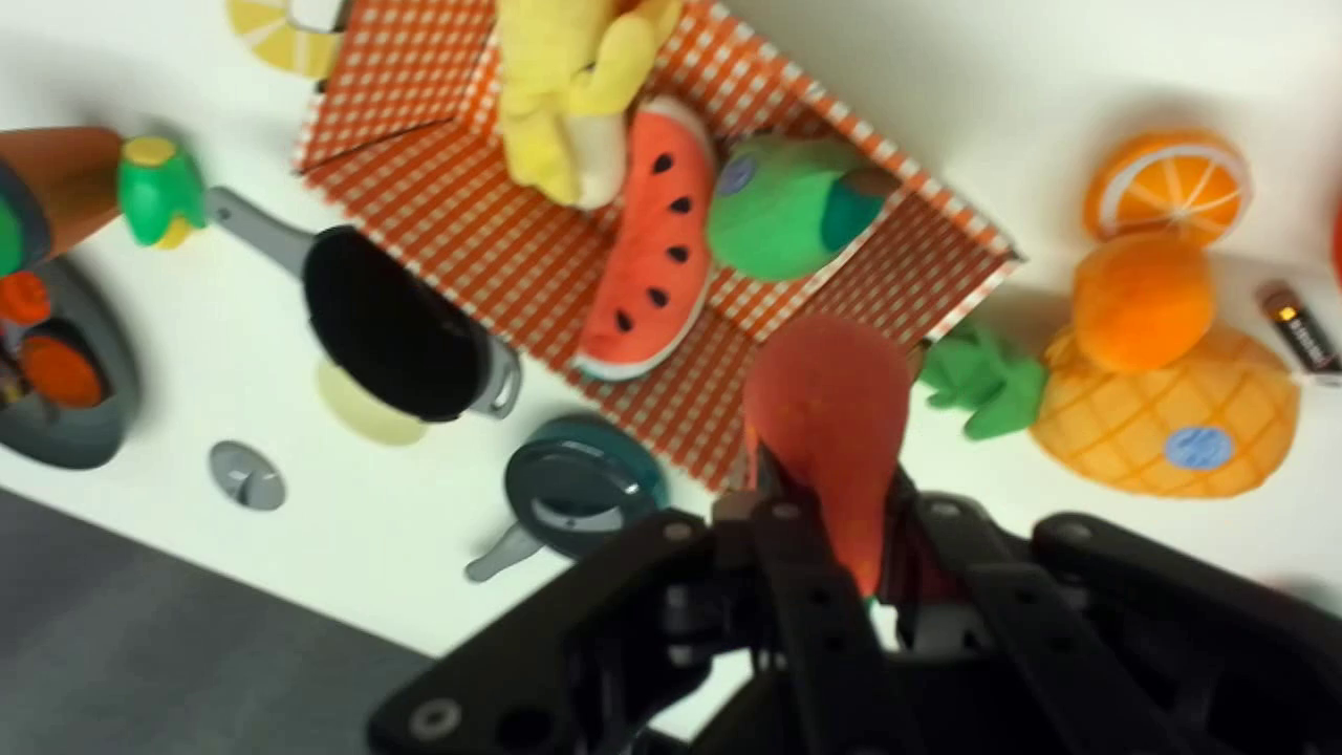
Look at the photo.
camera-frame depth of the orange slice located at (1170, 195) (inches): 12.0
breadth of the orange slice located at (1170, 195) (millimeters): 37
